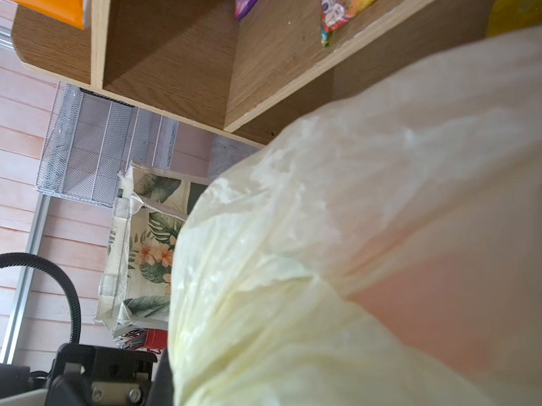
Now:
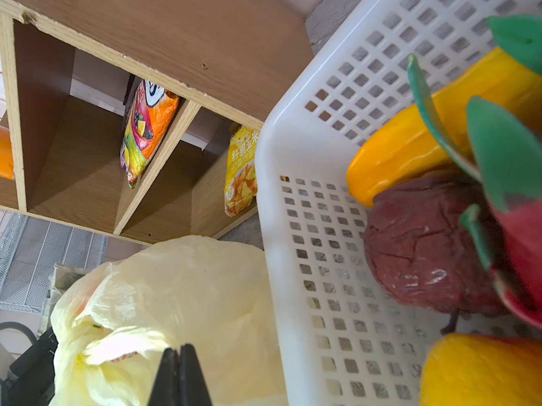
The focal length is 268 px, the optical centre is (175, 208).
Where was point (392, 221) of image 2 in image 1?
out of view
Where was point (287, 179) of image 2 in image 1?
out of view
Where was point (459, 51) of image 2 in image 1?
out of view
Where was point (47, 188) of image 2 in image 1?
[127, 49]
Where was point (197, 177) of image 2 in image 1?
hidden
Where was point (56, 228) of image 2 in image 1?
[117, 111]
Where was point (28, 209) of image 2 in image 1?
[105, 85]
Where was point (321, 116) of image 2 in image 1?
out of view
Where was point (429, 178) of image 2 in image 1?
out of view
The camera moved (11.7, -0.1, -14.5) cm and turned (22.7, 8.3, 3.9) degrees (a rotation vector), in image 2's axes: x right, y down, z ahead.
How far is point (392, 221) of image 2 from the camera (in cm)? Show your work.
Same point in image 1: out of view, so can't triangulate
Depth by eye ≈ 15.2 cm
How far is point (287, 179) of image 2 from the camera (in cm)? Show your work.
Same point in image 1: out of view, so can't triangulate
Depth by eye ≈ 22.0 cm
